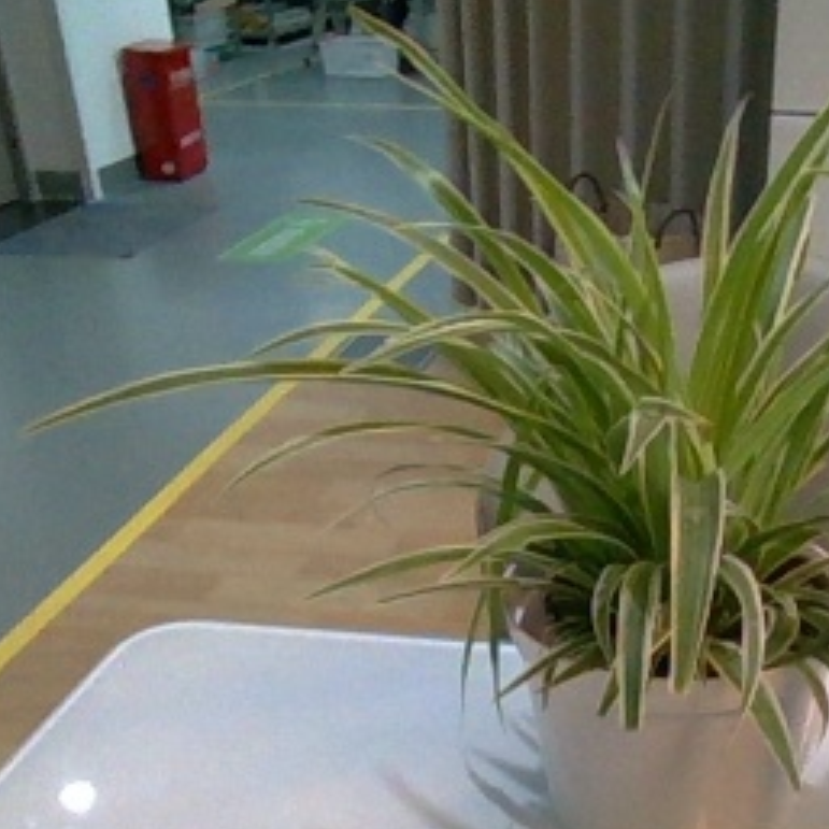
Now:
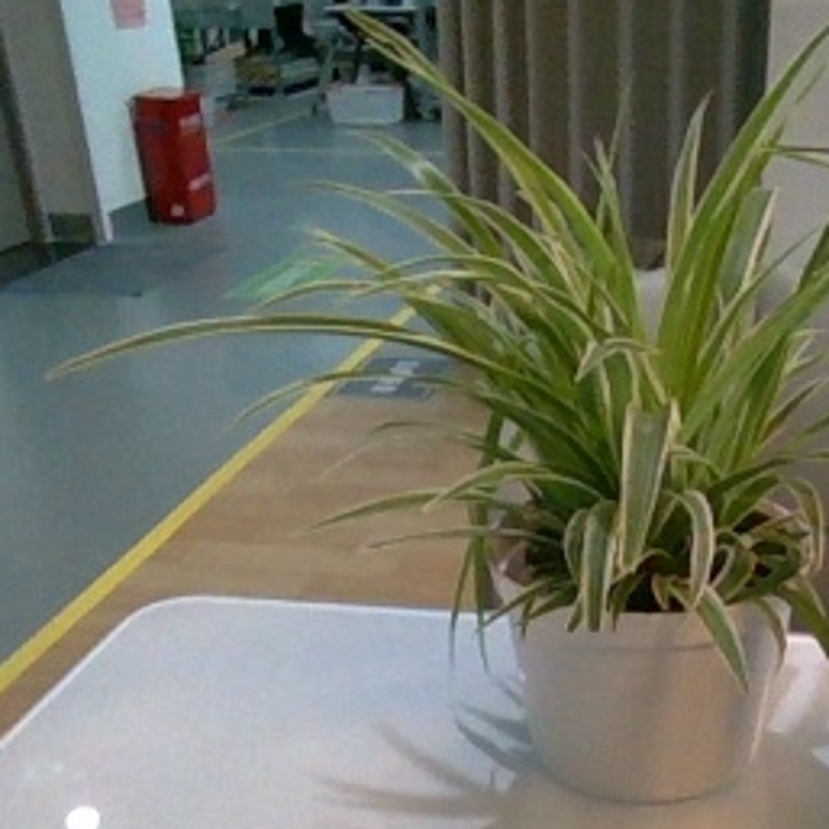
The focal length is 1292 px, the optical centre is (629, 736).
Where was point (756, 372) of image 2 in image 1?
[798, 415]
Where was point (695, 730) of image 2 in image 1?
[727, 794]
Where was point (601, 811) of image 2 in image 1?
out of view
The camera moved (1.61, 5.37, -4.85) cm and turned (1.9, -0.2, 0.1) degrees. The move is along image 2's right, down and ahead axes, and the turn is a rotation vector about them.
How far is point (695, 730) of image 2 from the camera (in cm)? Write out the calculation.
Match in image 1: (727, 794)
Lens distortion: small
Without the rotation = (727, 794) rotated by (-1.9, 0.2, -0.1) degrees = (732, 837)
Shift in y = 837 − 730 = 107 px
Pixels from centre = 837 − 736 = 101 px
Depth = (focal length × move down − pixels from centre × move ahead) ÷ shift = (1292 × 5.37 − 101 × (-4.85)) ÷ 107 = (6938.04 − (-489.85)) ÷ 107 = 7427.89 ÷ 107 = 69.4 cm
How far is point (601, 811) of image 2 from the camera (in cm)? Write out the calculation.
Match in image 1: out of view, so can't triangulate
Estimated depth ≈ 73.0 cm
